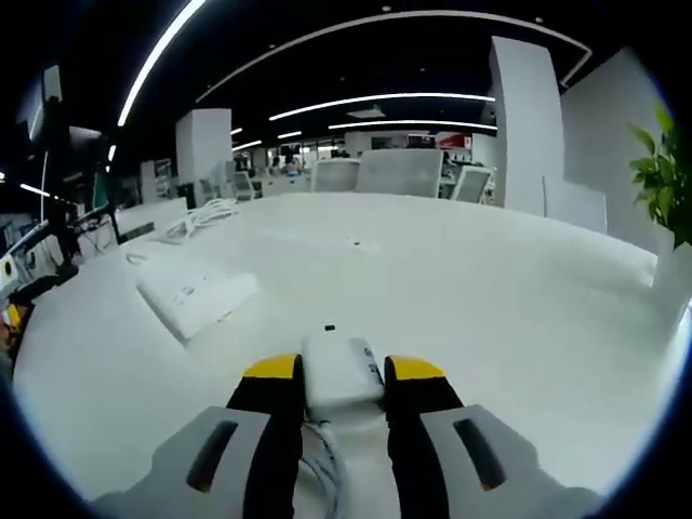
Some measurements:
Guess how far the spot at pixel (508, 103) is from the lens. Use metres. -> 1.416
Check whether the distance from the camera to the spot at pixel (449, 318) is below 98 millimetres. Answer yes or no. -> No
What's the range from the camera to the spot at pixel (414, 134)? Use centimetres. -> 400.9
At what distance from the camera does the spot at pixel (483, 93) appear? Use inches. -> 112.1
